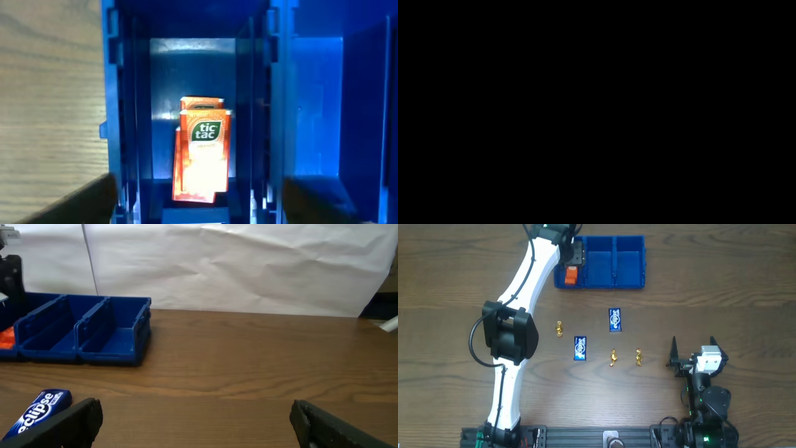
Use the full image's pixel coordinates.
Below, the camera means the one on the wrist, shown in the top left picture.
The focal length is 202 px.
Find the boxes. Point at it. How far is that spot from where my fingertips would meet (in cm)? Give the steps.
Where the fingertips would meet: at (195, 186), depth ≈ 9.7 cm
Boxes: at (199, 191), depth ≈ 15.9 cm
Forward = object depth - fingertip depth = 15.9 - 9.7 = 6.2 cm
Right of the fingertips ≈ 0.3 cm
Down from the fingertips ≈ 2.6 cm
Total distance = sqrt(forward^2 + right^2 + down^2) = sqrt(6.2^2 + 0.3^2 + 2.6^2) = 6.7 cm
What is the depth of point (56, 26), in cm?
18.8
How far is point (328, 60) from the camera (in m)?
0.20
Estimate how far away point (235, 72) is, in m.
0.19
